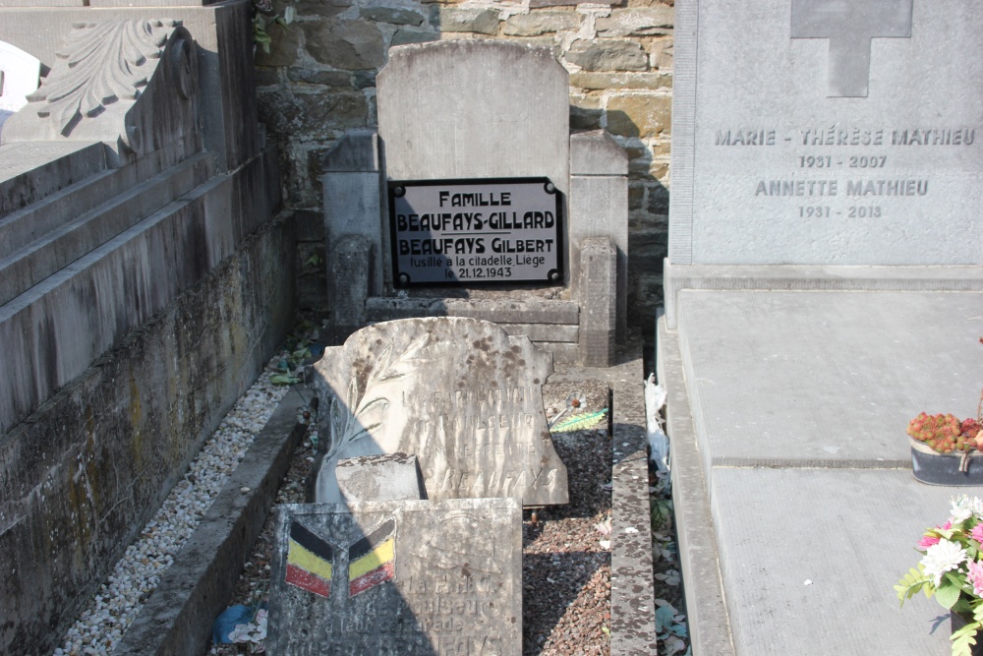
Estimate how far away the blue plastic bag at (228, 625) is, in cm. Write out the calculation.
Edge pixels: (250, 605), (215, 643)
Real size: about 18.0 cm
Apparent size = sqrt((250 - 215)^2 + (643 - 605)^2) = 52 px
Focal length: about 1090 px
Depth = focal length * real size / apparent size = 1090 * 18.0 / 52 = 377.3 cm
